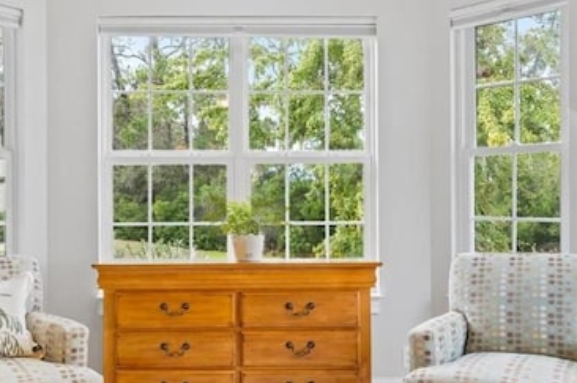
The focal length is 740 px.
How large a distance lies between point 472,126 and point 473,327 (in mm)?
1276

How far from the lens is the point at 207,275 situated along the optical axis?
329 cm

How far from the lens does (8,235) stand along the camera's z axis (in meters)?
3.70

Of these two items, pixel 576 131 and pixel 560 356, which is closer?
pixel 560 356

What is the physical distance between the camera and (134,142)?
12.8 feet

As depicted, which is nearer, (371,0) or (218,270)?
(218,270)

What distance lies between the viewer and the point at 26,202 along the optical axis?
3.68 metres

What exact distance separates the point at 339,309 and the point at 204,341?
0.63 metres

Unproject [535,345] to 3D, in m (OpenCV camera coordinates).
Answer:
(0.95, 0.60, 2.91)

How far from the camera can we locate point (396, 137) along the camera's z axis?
12.9 ft

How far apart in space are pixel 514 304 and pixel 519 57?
4.49ft

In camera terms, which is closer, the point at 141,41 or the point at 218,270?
the point at 218,270

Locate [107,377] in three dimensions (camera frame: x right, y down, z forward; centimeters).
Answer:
(-82, 84, 326)

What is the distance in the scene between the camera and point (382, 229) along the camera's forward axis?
391 cm

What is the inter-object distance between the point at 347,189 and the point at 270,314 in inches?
37.7

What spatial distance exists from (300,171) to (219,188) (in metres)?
0.44

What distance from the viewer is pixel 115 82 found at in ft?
12.8

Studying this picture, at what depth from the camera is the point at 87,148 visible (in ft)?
12.4

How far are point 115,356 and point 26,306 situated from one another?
1.82 ft

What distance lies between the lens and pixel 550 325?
2906 mm

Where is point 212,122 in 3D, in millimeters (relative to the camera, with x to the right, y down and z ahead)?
(-413, -372, 3949)
